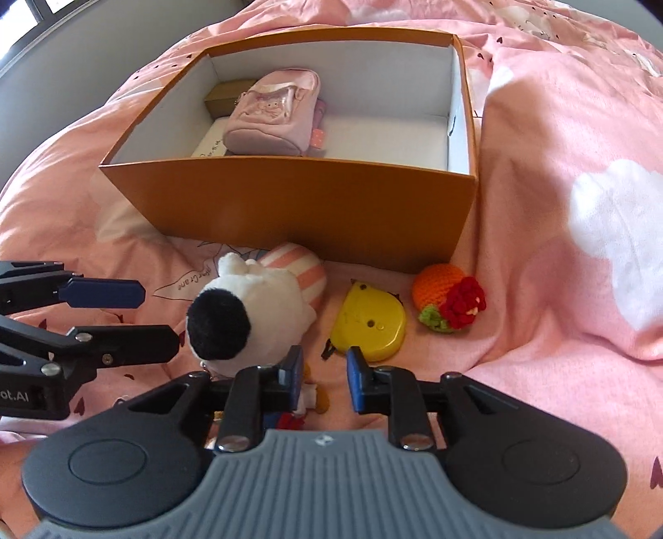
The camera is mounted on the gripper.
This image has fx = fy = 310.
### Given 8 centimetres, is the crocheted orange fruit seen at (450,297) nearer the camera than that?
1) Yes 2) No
2) No

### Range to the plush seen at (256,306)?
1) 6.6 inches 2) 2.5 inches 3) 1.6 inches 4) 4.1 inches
1) 6.6 inches

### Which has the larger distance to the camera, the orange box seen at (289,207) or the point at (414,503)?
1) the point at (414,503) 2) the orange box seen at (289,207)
2) the orange box seen at (289,207)

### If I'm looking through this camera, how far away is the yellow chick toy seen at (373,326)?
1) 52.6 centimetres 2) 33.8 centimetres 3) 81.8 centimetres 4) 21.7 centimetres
4) 21.7 centimetres

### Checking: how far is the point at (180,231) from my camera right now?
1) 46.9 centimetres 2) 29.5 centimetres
2) 29.5 centimetres

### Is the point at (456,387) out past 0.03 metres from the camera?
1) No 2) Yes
2) Yes

